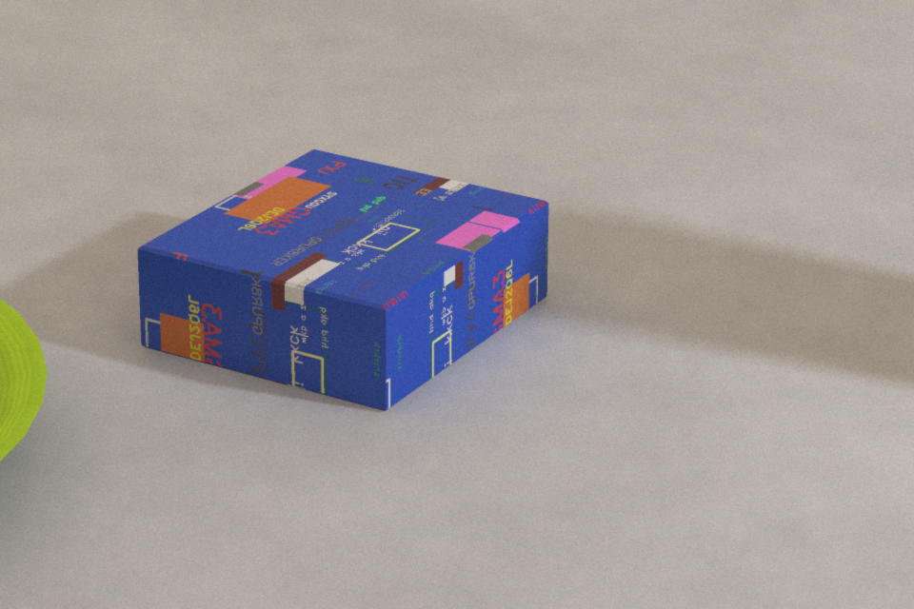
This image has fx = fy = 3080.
Give me the depth of the box located at (344, 277). Roughly is fine.
~726 mm

Under 400 mm from the camera, the spot at (516, 275)? (Y/N)
N

The spot at (390, 314) is how far from the box located at (344, 277)? Roughly is fine.
~19 mm

Along the viewing direction, how far away is the spot at (753, 379)? Roughly is fine.
~739 mm

What's the camera depth reading for the spot at (857, 461)? Roughly is fine.
~699 mm

how far is the spot at (516, 275) from the spot at (345, 294) in real life
Roughly is fine.
~63 mm

What's the depth of the spot at (169, 305) in this frame? Roughly is fine.
~744 mm

